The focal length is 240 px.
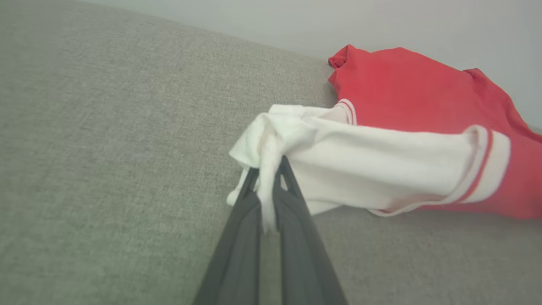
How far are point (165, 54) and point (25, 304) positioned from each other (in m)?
0.19

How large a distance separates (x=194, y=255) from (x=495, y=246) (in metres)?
0.20

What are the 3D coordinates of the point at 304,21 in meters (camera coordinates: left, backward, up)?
(-0.056, -0.389, 0.222)

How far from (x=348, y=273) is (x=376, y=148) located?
0.218 feet

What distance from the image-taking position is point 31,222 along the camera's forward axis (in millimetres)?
105

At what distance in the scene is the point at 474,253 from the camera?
0.487 feet

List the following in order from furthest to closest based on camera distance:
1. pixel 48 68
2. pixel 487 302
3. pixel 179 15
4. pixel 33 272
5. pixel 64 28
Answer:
pixel 179 15, pixel 64 28, pixel 48 68, pixel 487 302, pixel 33 272

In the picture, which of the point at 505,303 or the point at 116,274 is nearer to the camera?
the point at 116,274

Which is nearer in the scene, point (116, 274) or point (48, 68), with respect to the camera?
point (116, 274)

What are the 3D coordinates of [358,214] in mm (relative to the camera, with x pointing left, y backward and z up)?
(-54, -147, -38)

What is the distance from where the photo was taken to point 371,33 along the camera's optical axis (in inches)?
15.57

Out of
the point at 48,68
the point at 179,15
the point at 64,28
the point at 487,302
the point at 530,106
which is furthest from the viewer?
the point at 530,106

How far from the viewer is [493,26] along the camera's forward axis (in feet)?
1.20

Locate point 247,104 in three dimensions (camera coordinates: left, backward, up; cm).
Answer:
(2.0, -18.7, 3.8)

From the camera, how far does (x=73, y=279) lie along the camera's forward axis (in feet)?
0.32

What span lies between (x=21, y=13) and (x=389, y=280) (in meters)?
0.37

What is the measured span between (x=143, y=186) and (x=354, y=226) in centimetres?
12.1

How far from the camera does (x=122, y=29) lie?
0.22m

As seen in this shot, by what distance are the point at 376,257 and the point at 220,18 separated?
419mm

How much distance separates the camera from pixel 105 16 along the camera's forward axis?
0.23 m

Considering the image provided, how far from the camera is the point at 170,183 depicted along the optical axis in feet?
0.43

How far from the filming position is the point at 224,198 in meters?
0.13

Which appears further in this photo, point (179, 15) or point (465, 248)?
point (179, 15)
